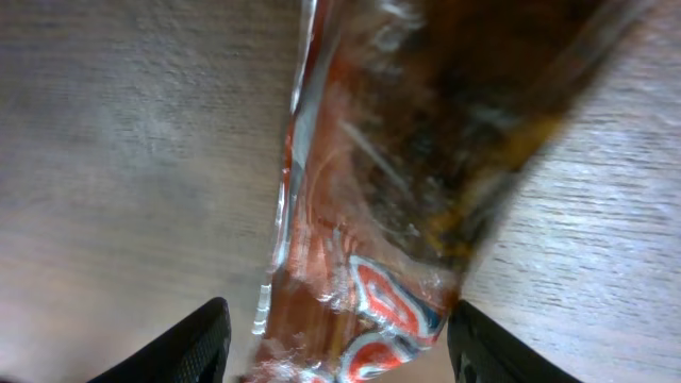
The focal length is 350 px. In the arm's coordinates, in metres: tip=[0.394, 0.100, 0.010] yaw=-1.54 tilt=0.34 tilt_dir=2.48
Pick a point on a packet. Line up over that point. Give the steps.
Packet: pixel (441, 81)
Spot straight below the gripper: (341, 296)
Error right in the image ≈ 0.017 m
Error up in the image ≈ 0.062 m
Image right, in the arm's axes = (cos(yaw), sin(yaw)) = (cos(-1.54), sin(-1.54)) = (0.031, -1.000)
Image up, in the arm's axes = (-sin(yaw), cos(yaw)) = (1.000, 0.031)
Move = error right × image right + error up × image up = 0.017 × (0.031, -1.000) + 0.062 × (1.000, 0.031) = (0.063, -0.015) m
Target = tip + move = (0.394, 0.100) + (0.063, -0.015) = (0.457, 0.085) m
Distance to move = √(0.063² + (-0.015)²) = 0.065 m
Lined up before the move (within 0.02 m)? 0.065 ≥ 0.02, so no
